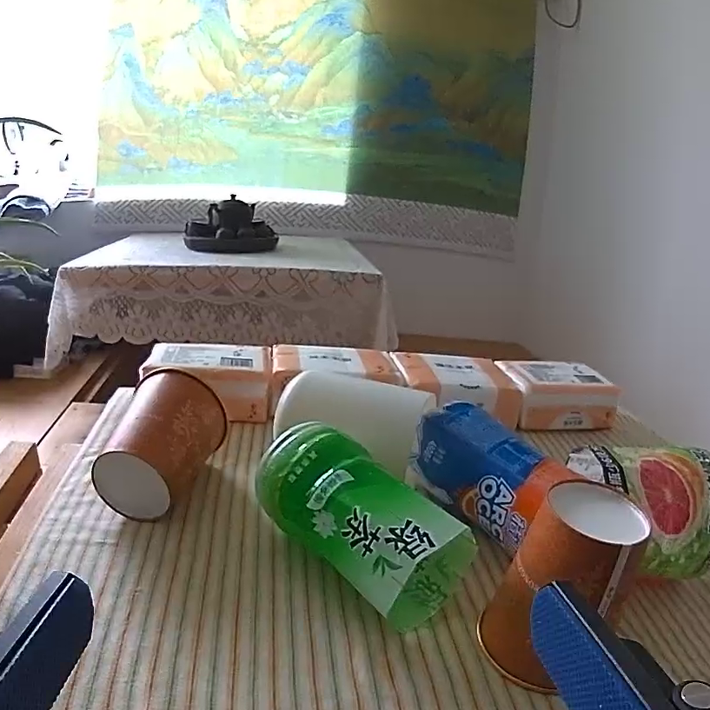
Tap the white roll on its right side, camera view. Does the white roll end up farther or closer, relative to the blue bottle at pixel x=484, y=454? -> farther
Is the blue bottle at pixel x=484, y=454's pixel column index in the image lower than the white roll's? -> no
